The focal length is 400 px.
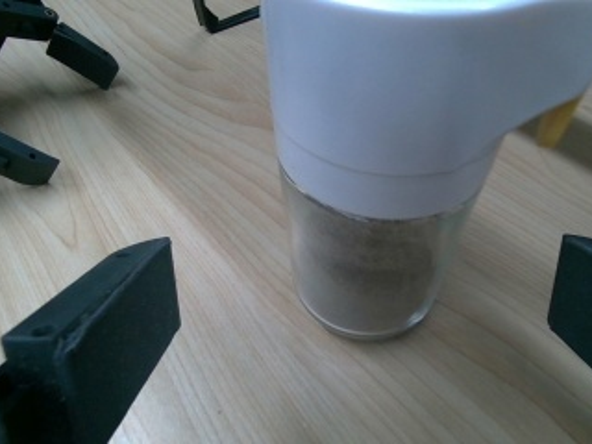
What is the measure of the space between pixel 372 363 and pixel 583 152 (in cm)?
16.3

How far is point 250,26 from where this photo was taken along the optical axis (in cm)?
30.6

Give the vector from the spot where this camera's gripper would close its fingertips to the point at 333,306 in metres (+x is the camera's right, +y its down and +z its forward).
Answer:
(-0.004, 0.022, 0.023)

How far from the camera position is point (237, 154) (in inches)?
8.52

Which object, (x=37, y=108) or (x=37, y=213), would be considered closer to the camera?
(x=37, y=213)

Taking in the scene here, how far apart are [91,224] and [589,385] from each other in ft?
0.70

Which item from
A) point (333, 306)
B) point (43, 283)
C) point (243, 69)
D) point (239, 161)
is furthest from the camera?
point (243, 69)

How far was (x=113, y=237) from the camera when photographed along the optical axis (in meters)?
0.19

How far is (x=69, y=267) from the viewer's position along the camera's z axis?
179 millimetres

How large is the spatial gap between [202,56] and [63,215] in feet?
0.49

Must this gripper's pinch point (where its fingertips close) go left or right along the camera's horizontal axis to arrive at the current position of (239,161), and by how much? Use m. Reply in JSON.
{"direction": "left", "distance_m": 0.046}

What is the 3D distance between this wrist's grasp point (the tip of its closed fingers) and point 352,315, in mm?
34

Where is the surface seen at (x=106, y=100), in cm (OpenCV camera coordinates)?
(-11.7, -7.5, 25.7)

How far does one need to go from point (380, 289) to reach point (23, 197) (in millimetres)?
184

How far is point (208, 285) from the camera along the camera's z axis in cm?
16.8

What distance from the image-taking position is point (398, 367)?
0.14 metres

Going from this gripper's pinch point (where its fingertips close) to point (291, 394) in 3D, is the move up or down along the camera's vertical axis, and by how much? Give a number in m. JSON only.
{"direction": "down", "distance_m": 0.053}

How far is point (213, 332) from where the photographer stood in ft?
0.51

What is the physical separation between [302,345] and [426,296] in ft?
0.16

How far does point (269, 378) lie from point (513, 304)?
0.323ft

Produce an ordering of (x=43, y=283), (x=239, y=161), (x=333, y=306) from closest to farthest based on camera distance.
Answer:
(x=333, y=306) < (x=43, y=283) < (x=239, y=161)

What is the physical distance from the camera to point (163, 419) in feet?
0.45

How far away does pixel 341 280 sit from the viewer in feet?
0.39

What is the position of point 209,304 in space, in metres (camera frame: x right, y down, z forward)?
(-0.034, 0.033, 0.163)

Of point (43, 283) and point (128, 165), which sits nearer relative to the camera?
point (43, 283)

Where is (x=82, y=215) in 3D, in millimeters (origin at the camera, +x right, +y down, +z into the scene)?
(-100, -3, 197)

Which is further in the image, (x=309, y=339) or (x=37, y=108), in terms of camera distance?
(x=37, y=108)
